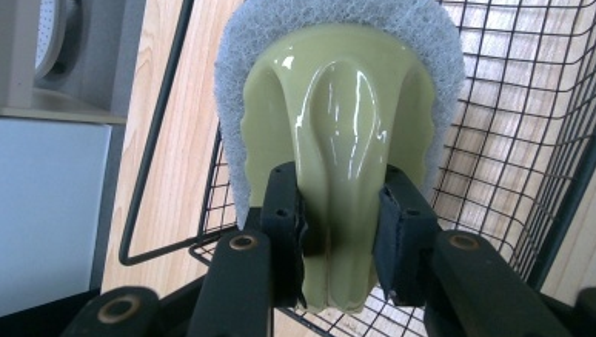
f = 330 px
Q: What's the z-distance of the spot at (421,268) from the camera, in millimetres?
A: Maybe 76 millimetres.
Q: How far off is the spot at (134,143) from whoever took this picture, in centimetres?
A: Maybe 33.6 centimetres.
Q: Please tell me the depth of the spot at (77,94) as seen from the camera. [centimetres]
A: About 157.8 centimetres.
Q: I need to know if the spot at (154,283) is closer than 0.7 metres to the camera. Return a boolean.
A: True
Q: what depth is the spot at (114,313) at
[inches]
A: Roughly 2.2 inches from the viewpoint.
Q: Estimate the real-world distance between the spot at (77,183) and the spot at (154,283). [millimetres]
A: They're about 1093 millimetres apart.
